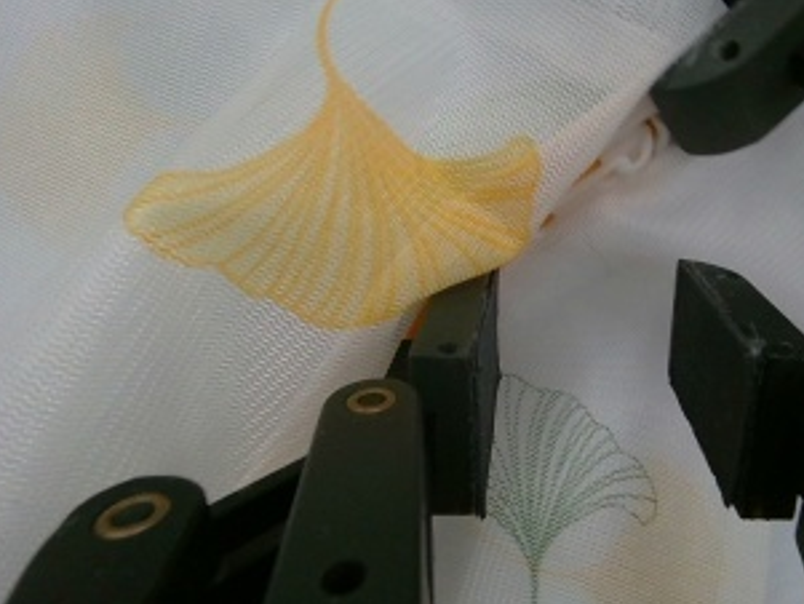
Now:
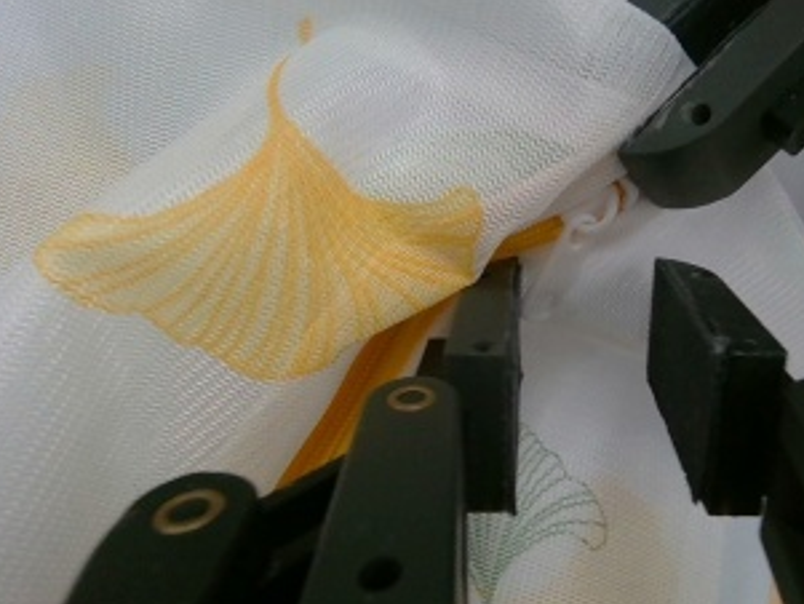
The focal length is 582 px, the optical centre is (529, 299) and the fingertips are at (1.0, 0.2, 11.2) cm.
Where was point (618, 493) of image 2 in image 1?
[668, 469]
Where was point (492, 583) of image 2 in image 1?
[540, 552]
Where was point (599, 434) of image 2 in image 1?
[649, 408]
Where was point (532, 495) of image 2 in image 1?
[584, 467]
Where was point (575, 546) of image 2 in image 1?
[625, 519]
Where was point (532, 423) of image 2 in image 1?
[580, 394]
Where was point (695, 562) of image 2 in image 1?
[745, 542]
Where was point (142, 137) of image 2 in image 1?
[194, 90]
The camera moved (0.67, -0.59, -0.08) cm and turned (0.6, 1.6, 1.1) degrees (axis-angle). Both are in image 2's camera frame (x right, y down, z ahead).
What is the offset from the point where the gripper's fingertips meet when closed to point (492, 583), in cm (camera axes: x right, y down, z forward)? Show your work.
Match in image 1: (540, 552)
Lens distortion: small
With the camera's turn undone = (540, 552) rotated by (-0.6, -1.6, -1.1) degrees = (529, 559)
Disparity in x = 529 − 492 = 37 px
Pixels from centre = 529 − 529 = 0 px
Depth = (focal length × move right − pixels from centre × move ahead) / disparity = (582 × 0.67 − 0 × (-0.08)) / 37 = (389.94 − 0) / 37 = 389.94 / 37 = 10.5 cm
Right of the camera = (x − centre x) × depth / focal length = (492 − 529) × 10.5 / 582 = -0.7 cm
Down from the camera = (y − centre y) × depth / focal length = (583 − 299) × 10.5 / 582 = 5.1 cm
Offset = (right, down, depth) − fingertips = (-0.7, 5.1, 10.5) − (1.0, 0.2, 11.2) = (-1.7, 4.9, -0.7) cm
If I closed now, would that point be between the fingertips? no
